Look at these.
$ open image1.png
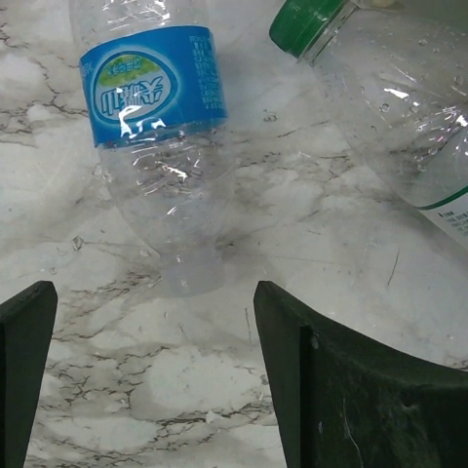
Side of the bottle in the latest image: right.
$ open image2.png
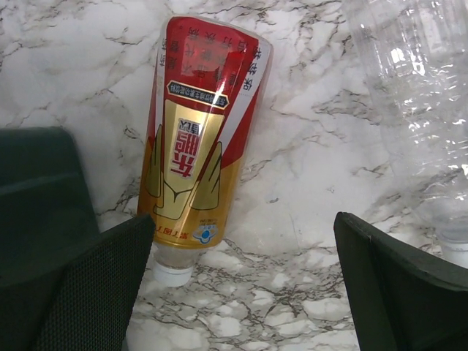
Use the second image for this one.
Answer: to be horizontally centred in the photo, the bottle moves left.
